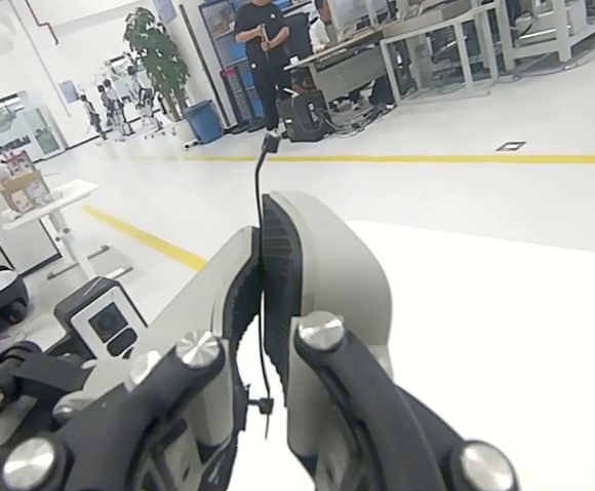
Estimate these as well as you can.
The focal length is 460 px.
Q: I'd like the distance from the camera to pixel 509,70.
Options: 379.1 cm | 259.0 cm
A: 379.1 cm
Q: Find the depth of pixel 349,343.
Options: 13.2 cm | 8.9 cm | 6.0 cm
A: 8.9 cm
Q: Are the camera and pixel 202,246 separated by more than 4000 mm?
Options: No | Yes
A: No
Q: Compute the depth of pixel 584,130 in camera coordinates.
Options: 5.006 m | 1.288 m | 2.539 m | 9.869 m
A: 2.539 m
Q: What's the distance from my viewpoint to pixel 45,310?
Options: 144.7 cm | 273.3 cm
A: 273.3 cm
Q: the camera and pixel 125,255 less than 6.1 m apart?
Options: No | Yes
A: Yes
